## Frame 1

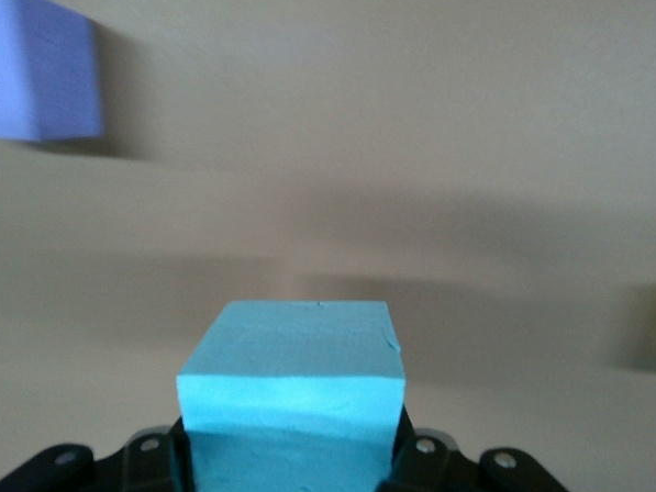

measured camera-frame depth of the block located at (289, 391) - 11.2 centimeters
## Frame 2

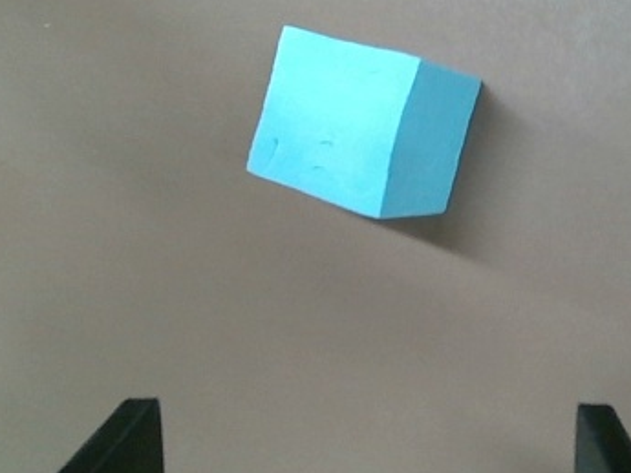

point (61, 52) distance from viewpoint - 43.9 centimeters
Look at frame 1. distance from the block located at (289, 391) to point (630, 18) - 26.0 centimeters
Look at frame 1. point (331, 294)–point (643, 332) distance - 20.8 centimeters
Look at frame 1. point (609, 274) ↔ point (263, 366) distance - 24.7 centimeters
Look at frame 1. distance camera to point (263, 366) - 11.7 centimeters
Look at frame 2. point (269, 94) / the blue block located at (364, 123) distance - 4.4 centimeters
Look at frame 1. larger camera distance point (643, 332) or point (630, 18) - Point (643, 332)
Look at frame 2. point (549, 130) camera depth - 27.8 centimeters
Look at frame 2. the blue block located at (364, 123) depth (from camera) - 25.3 centimeters
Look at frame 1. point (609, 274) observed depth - 26.6 centimeters
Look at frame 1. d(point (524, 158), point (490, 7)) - 8.4 centimeters
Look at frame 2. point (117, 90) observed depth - 41.4 centimeters
